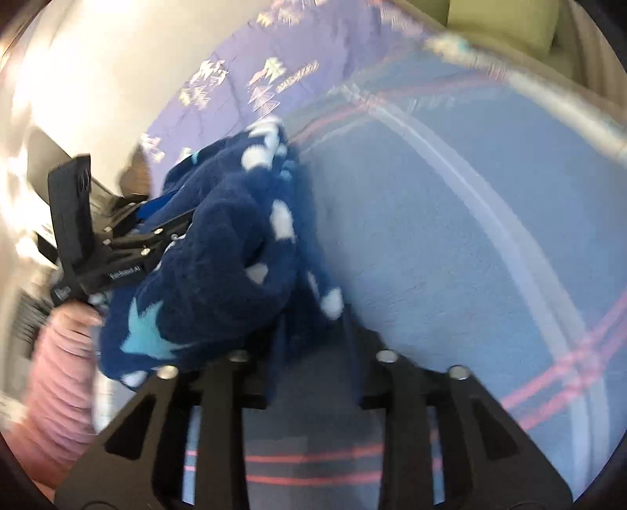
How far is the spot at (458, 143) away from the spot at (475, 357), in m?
0.157 m

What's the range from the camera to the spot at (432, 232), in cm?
12.4 cm

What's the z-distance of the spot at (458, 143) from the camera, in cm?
15.3 cm

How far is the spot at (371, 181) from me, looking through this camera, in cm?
17.1 cm

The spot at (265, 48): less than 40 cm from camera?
no

